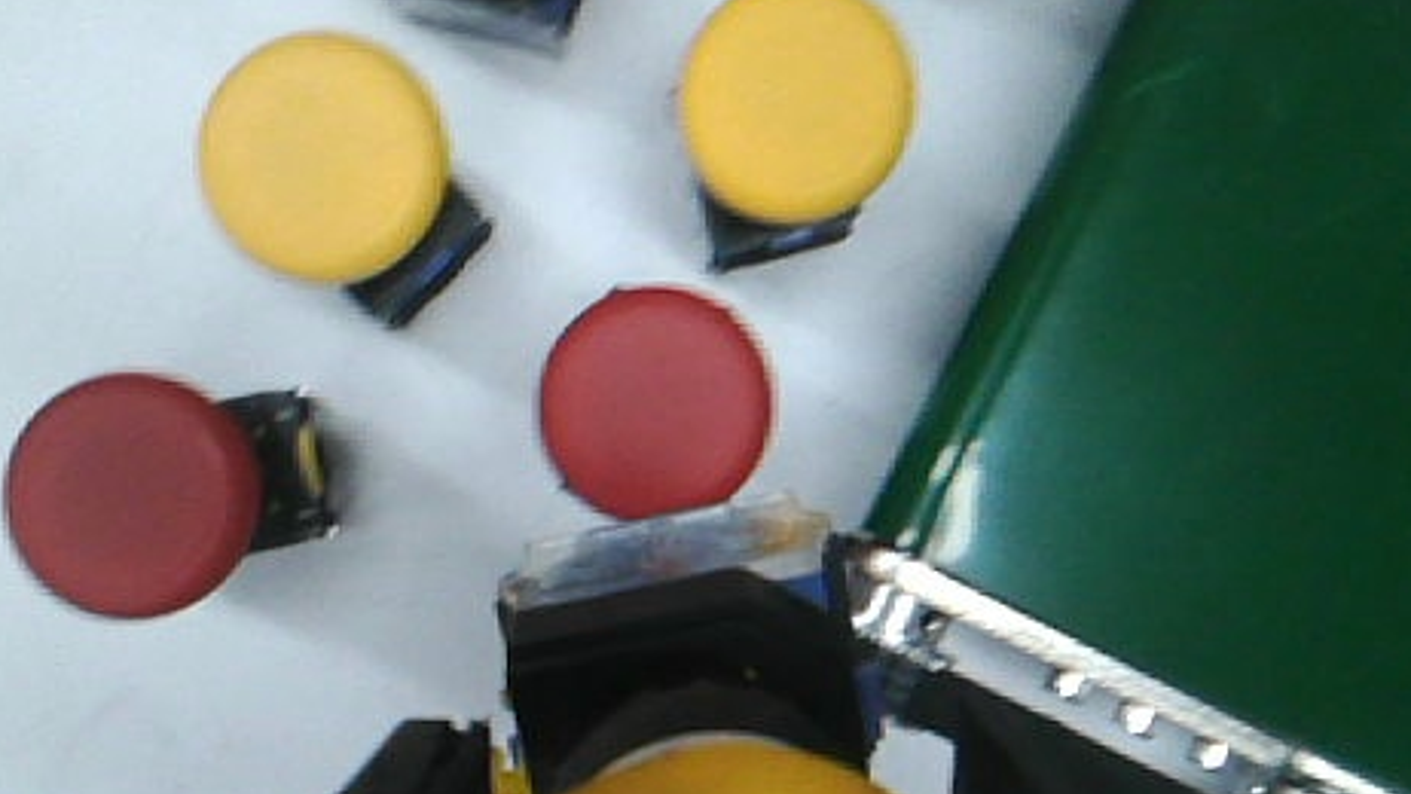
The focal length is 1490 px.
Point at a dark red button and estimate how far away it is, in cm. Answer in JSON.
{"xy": [658, 404], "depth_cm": 24.0}
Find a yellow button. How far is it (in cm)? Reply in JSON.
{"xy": [325, 148], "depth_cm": 23.4}
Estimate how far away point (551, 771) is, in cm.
14.9
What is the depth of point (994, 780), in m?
0.118
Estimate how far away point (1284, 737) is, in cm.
25.4
